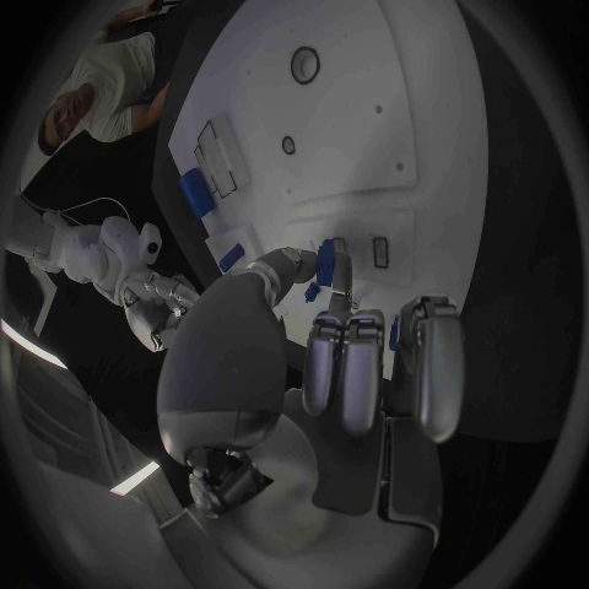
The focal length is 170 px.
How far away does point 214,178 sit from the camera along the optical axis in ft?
0.553

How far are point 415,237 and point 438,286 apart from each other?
43mm

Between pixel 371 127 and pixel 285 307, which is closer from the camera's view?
pixel 371 127

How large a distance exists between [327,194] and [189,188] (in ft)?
0.651

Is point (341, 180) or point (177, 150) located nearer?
point (341, 180)

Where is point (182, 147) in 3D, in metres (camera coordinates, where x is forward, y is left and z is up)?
(0.189, 0.185, 0.189)

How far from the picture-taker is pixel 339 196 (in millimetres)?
124

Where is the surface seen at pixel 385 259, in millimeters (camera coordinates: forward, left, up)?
(122, -72, 22)

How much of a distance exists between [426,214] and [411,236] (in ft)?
0.057

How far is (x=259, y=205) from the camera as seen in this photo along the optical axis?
17.9 cm

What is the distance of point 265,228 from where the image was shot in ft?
0.646

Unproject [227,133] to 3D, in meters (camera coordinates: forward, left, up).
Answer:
(0.131, 0.071, 0.133)

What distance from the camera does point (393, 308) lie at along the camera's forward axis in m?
0.153

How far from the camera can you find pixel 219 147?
0.135 metres

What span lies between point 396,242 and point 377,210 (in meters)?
0.024

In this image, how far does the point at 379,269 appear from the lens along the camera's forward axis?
13.1 centimetres

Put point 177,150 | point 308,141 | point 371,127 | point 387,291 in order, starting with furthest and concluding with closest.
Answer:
point 177,150
point 387,291
point 308,141
point 371,127

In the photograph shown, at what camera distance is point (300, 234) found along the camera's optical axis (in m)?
0.161

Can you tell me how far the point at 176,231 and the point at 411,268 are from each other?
601mm

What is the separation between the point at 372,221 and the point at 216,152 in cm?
16.4

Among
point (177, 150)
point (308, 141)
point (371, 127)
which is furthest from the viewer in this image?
point (177, 150)

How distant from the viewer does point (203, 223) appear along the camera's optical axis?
0.303 m

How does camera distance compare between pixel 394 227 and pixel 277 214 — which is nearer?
pixel 394 227
